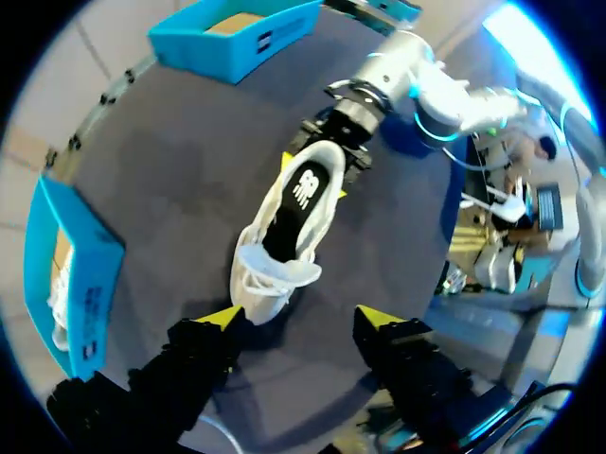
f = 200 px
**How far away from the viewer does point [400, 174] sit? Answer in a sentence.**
Point [400, 174] lies at roughly 0.395m from the camera.

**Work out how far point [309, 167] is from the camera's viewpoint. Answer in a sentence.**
As far as I can tell, point [309, 167] is 0.314m from the camera.

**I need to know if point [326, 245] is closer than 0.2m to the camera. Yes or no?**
no

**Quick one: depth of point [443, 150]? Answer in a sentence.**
Seen from the camera, point [443, 150] lies at a depth of 0.435m.

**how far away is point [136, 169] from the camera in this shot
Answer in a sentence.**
Point [136, 169] appears at a camera distance of 0.291m.

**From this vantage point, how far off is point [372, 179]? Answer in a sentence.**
The depth of point [372, 179] is 0.380m.

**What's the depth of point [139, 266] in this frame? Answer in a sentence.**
As far as I can tell, point [139, 266] is 0.284m from the camera.

